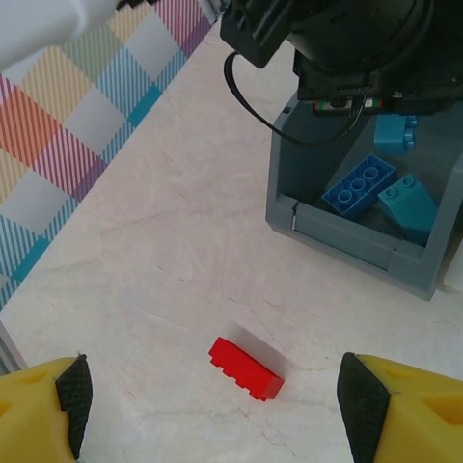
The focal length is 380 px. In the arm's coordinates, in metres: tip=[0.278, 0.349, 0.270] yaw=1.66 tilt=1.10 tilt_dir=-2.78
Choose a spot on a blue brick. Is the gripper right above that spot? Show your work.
Blue brick: pixel (352, 195)
Going straight down, the gripper lands at: (371, 442)
Gap right in the picture ≈ 0.032 m (measured in the arm's xy plane; from this camera angle, the point appears left of the landing spot)
Gap up in the picture ≈ 0.200 m
Picture right, in the arm's axes = (cos(yaw), sin(yaw)) = (cos(1.66), sin(1.66)) = (-0.089, 0.996)
Picture up, in the arm's axes = (-sin(yaw), cos(yaw)) = (-0.996, -0.089)
Move = gap right × picture right + gap up × picture up = 0.032 × (-0.089, 0.996) + 0.200 × (-0.996, -0.089) = (-0.202, 0.014) m
New position = tip + move = (0.278, 0.349) + (-0.202, 0.014) = (0.076, 0.363) m
Distance to move = √((-0.202)² + 0.014²) = 0.202 m
Lined up (within 0.02 m)? 0.202 ≥ 0.02, so no
